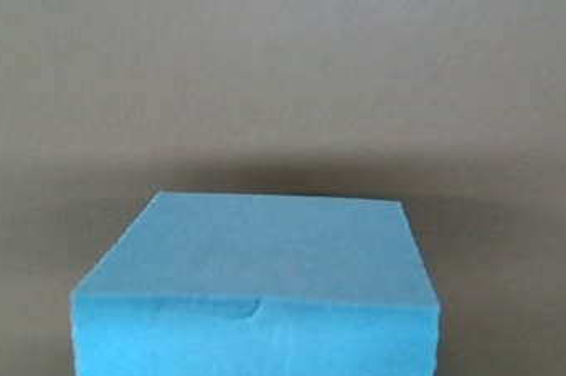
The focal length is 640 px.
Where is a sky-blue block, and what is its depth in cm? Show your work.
Location: (256, 332)
Opposite edges: (75, 353), (434, 353)
Apparent size = 434 − 75 = 359 px
True size ≈ 6.1 cm
Depth = focal length × true size / apparent size = 640 × 6.1 / 359 = 10.9 cm
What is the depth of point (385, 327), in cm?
10.7
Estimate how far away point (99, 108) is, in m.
0.175
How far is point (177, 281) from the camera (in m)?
0.111
